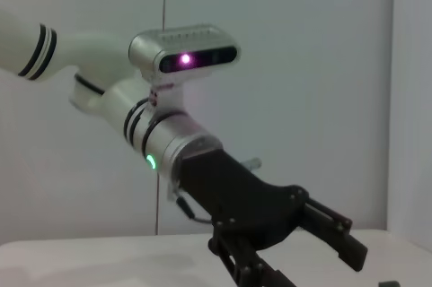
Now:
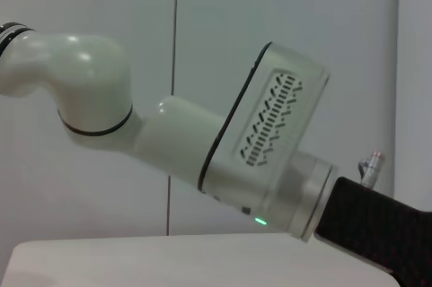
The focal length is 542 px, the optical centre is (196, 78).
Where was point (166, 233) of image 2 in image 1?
[154, 233]
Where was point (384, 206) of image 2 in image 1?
moved
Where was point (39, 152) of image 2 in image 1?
[25, 152]
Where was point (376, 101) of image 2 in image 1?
[370, 98]
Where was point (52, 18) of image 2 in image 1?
[36, 15]
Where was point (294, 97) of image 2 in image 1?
moved
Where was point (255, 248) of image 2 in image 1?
hidden
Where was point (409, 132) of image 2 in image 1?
[403, 130]
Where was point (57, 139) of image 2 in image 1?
[43, 138]
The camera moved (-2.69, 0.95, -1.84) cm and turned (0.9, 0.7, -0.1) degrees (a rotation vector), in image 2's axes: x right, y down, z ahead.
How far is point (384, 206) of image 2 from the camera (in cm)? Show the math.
In image 1: it moved, so can't triangulate
Estimated depth ≈ 41.1 cm
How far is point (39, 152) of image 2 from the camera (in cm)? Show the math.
In image 1: (25, 152)
Lens distortion: small
Corrected for the turn = (25, 152) rotated by (-0.9, -0.7, 0.1) degrees = (17, 161)
Parallax in x = 17 − 39 = -22 px
Pixels from centre = 17 − 196 = -179 px
Depth = (focal length × move right − pixels from centre × move ahead) ÷ parallax = (542 × (-2.69) − (-179) × (-1.84)) ÷ (-22) = (-1457.98 − 329.36) ÷ (-22) = -1787.34 ÷ (-22) = 81.2 cm
